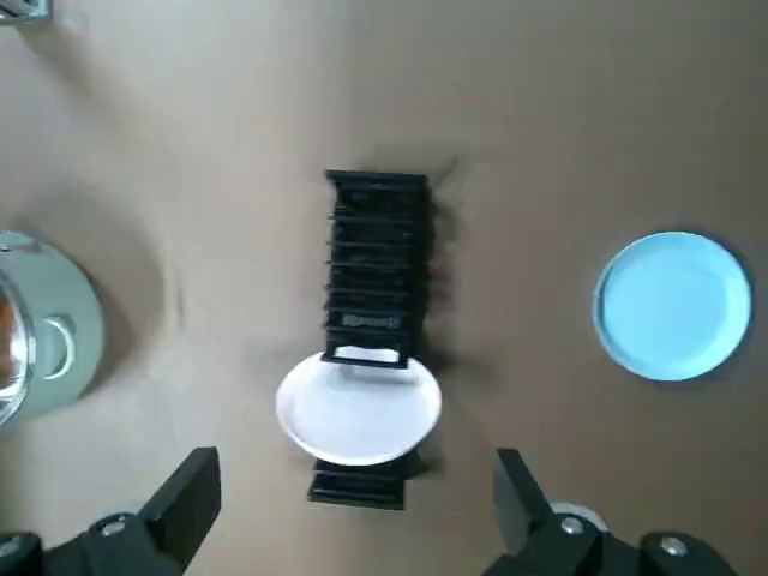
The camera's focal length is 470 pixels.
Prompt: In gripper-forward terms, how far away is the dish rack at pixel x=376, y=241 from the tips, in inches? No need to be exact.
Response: 17in.

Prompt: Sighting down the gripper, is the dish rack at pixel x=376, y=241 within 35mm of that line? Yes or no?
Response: No.

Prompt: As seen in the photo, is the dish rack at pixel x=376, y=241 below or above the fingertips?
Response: Above.

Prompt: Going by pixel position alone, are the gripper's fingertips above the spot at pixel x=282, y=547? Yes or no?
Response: Yes.

